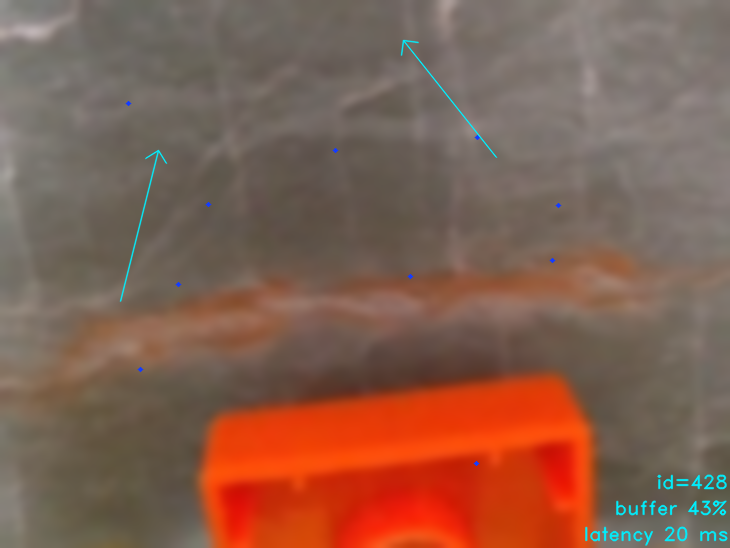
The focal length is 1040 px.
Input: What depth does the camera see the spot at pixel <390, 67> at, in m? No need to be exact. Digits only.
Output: 0.09
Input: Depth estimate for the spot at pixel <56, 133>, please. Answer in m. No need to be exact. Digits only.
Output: 0.09
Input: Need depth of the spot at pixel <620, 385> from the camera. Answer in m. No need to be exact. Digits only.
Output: 0.10
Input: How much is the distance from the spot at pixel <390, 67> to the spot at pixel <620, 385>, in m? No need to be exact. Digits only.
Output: 0.04
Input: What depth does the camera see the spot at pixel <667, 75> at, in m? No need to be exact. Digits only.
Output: 0.09
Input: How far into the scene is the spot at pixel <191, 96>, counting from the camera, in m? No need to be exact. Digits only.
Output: 0.09
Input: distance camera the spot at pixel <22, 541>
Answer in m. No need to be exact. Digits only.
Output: 0.10
